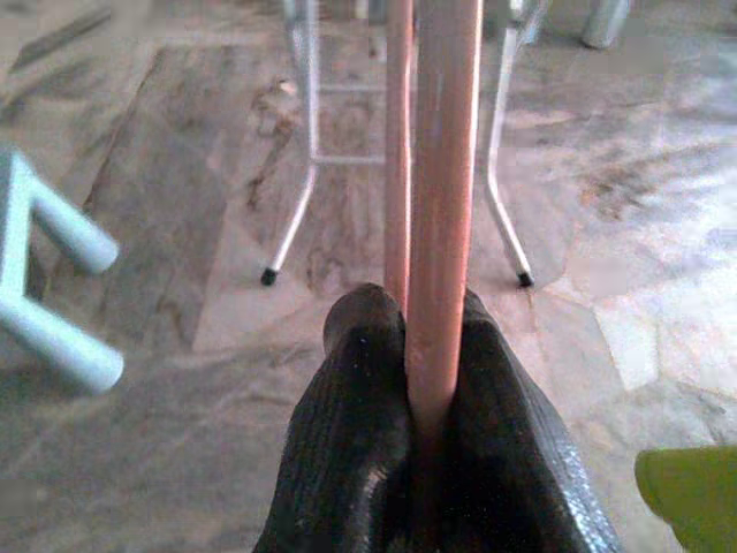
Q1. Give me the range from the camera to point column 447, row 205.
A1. Close to 0.060 m.

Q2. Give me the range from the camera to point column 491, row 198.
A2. Close to 0.878 m.

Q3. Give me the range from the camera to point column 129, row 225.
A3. Close to 0.960 m.

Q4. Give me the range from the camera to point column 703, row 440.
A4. Close to 0.763 m.

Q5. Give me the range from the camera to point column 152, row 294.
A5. Close to 0.879 m.

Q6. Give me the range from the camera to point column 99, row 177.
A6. Close to 1.028 m.

